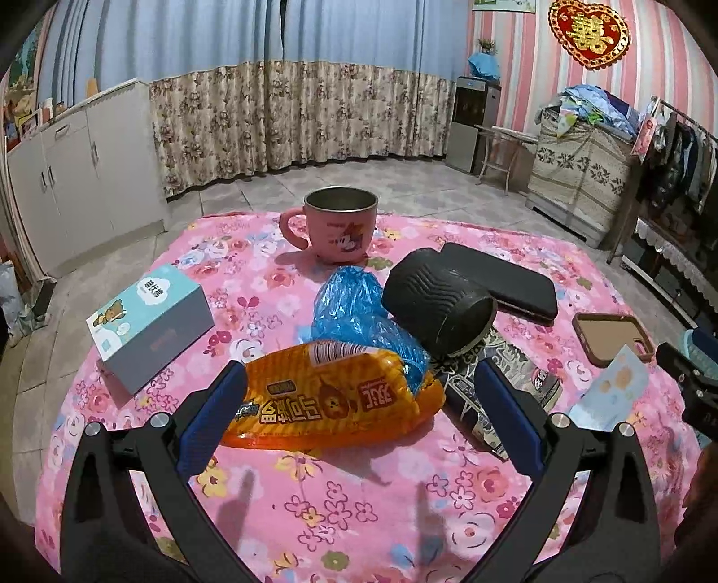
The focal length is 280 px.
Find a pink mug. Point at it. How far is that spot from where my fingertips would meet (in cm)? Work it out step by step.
Where the fingertips would meet: at (358, 357), depth ≈ 13.1 cm
Pink mug: at (340, 228), depth ≈ 27.1 cm
Forward = object depth − fingertip depth = 27.1 − 13.1 = 14.0 cm
Right of the fingertips ≈ -1.8 cm
Down from the fingertips ≈ -9.1 cm
Total distance = √(forward² + right² + down²) = √(14.0² + (-1.8)² + (-9.1)²) = 16.8 cm
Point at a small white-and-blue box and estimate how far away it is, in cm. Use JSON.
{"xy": [152, 327], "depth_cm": 16.7}
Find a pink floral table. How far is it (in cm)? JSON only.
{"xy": [359, 502], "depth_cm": 12.7}
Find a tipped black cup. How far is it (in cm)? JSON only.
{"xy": [437, 305], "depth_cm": 18.7}
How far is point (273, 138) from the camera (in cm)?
188.4
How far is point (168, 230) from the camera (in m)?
1.33
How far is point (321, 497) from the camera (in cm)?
12.8
